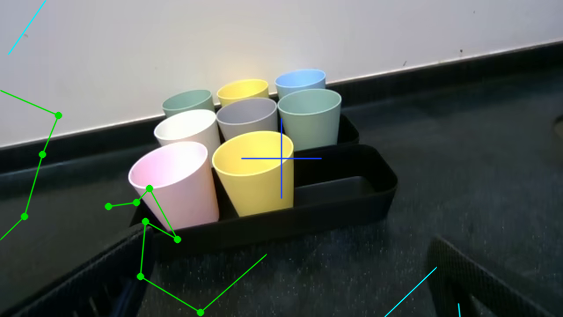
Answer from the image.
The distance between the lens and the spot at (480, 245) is 24.5 centimetres.
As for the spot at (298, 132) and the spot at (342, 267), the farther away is the spot at (298, 132).
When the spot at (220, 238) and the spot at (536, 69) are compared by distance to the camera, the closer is the spot at (220, 238).
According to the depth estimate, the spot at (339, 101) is 31.9 centimetres from the camera.
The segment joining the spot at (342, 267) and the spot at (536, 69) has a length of 55.0 centimetres.
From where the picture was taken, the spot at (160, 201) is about 25.1 centimetres away.
